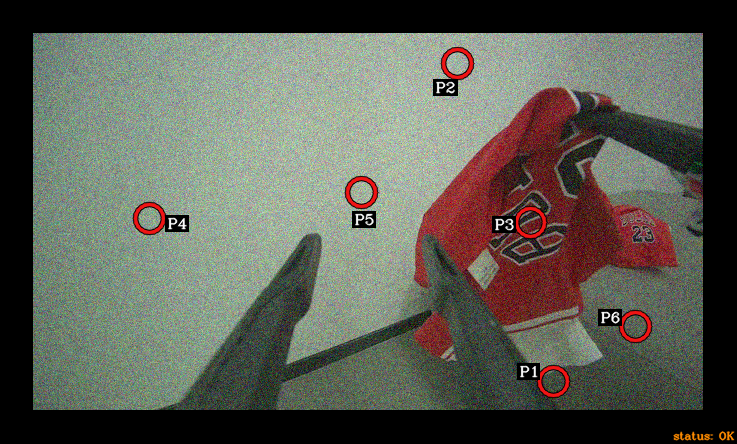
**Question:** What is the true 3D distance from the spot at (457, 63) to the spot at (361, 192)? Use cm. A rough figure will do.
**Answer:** ~32 cm.

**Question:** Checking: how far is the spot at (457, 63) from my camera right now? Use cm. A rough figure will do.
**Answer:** ~49 cm.

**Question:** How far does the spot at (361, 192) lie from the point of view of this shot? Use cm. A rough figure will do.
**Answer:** ~52 cm.

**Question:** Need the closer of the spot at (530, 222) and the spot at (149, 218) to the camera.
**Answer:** The spot at (530, 222).

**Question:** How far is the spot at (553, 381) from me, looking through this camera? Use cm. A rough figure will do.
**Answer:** ~40 cm.

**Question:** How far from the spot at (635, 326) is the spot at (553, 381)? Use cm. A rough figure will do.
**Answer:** ~15 cm.

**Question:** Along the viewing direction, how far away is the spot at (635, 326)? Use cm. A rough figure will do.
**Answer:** ~34 cm.

